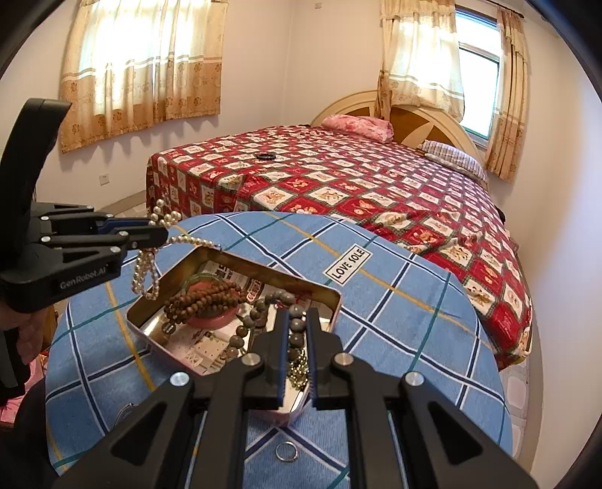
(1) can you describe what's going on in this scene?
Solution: a gripper reaches over a table where a shallow tray holds several strings of beads, while another gripper on the left has a string of pale beads hanging from it. behind the table there's a big bed with pillows, and light comes in through two curtained windows.
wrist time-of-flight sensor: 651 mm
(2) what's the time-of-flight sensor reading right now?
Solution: 651 mm
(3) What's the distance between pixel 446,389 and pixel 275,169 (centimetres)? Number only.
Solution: 72.2
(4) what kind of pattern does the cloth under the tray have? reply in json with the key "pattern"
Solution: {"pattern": "criss-crossing stripes, like a plaid"}
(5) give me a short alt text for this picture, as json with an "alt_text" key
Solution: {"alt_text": "robot grippers at a cloth-covered table with a tray of beads, in a bedroom with a large bed"}
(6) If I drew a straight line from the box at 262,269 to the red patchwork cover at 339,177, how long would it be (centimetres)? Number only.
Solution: 52.9
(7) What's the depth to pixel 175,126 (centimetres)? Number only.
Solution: 164.0
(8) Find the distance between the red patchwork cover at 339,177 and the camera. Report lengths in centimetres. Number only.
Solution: 69.9
